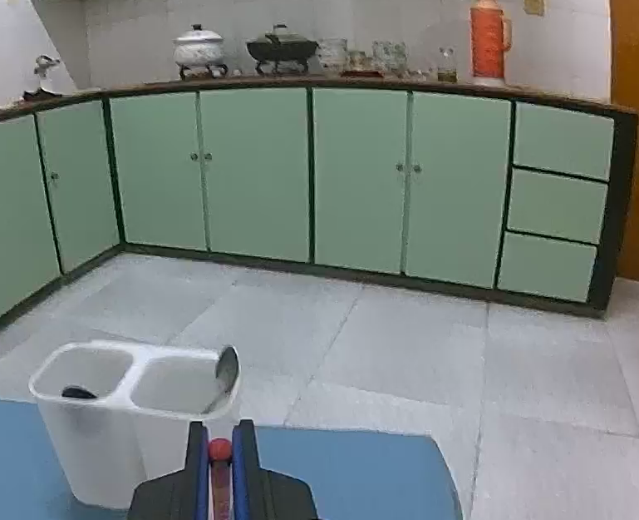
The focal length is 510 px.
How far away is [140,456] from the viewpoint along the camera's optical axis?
1.065 ft

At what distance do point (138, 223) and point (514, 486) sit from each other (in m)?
1.881

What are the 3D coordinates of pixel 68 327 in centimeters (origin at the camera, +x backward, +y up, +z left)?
(-161.2, -22.8, 86.6)

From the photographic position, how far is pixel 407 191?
5.973ft

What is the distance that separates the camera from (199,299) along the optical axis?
6.039 feet

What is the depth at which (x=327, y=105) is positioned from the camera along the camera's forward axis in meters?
1.789

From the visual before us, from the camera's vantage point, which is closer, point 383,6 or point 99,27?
point 383,6

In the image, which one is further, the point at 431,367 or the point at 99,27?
the point at 99,27

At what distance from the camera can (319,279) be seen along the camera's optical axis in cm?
202.2

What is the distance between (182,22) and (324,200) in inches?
50.60

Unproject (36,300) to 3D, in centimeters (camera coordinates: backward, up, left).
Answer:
(-179.0, -14.9, 110.9)

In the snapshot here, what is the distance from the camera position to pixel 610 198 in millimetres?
1588

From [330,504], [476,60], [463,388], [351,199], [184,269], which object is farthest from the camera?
[184,269]

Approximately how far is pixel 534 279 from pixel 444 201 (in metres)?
0.444

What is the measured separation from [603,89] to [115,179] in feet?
7.355

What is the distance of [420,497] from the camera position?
0.387 m

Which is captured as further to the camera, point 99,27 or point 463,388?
point 99,27

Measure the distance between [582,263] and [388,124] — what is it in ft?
2.819

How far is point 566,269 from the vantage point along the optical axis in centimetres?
172.7

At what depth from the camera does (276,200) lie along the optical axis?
1.988 m

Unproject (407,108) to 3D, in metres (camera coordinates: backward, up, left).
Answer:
(-1.710, 0.522, -0.318)

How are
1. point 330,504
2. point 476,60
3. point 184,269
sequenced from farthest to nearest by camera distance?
point 184,269 → point 476,60 → point 330,504

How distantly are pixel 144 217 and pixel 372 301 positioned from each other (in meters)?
1.091
